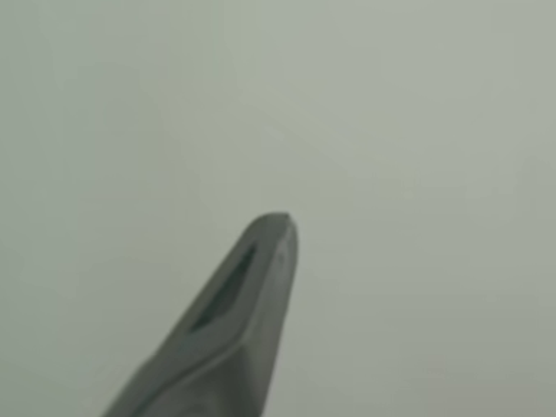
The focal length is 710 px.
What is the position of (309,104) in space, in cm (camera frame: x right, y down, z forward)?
(2.3, -8.2, 56.0)

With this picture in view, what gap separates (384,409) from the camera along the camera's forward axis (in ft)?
2.019

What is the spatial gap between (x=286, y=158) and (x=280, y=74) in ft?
0.224

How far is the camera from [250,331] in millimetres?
90

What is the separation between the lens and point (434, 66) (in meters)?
0.518

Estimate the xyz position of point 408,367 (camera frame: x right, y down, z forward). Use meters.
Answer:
(0.109, 0.138, 0.596)

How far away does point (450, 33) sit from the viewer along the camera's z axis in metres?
0.508

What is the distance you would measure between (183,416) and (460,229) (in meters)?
0.489

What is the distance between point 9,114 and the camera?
65.2 centimetres

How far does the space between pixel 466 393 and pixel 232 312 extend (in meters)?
0.539

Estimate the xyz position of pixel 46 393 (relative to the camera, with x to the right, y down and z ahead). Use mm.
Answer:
(-215, 175, 725)

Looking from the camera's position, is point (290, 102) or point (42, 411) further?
point (42, 411)

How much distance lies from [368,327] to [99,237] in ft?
0.809

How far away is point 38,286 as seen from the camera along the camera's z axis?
0.693 m

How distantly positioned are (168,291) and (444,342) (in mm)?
245

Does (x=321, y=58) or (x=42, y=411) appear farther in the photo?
(x=42, y=411)

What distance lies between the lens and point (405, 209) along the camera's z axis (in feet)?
1.828

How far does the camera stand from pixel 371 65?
0.535 metres

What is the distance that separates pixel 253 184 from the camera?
0.595 m

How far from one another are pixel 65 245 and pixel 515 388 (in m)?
0.412
